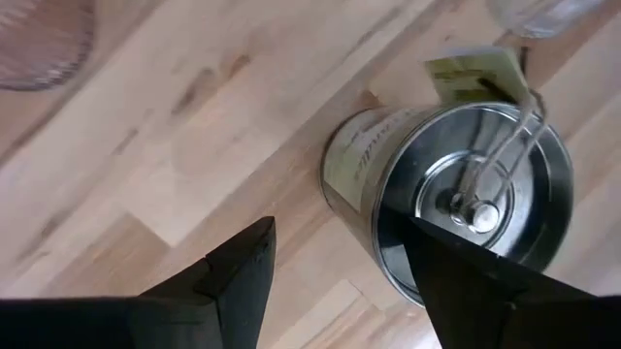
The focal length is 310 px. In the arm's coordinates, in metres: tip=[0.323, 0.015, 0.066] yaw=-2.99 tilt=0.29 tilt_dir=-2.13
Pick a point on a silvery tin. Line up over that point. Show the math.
Silvery tin: at (437, 141)
Going straight down, the gripper lands at: (305, 187)
Offset right in the picture ≈ 0.025 m
Offset up in the picture ≈ 0.031 m
Picture right, in the arm's axes = (cos(yaw), sin(yaw)) = (cos(-2.99), sin(-2.99)) = (-0.989, -0.151)
Picture up, in the arm's axes = (-sin(yaw), cos(yaw)) = (0.151, -0.989)
Move = offset right × picture right + offset up × picture up = 0.025 × (-0.989, -0.151) + 0.031 × (0.151, -0.989) = (-0.020, -0.034) m
Goal = tip + move = (0.323, 0.015) + (-0.020, -0.034) = (0.303, -0.019) m
Length of the move = √((-0.020)² + (-0.034)²) = 0.039 m
Lined up before the move (within 0.02 m)? 0.039 ≥ 0.02, so no
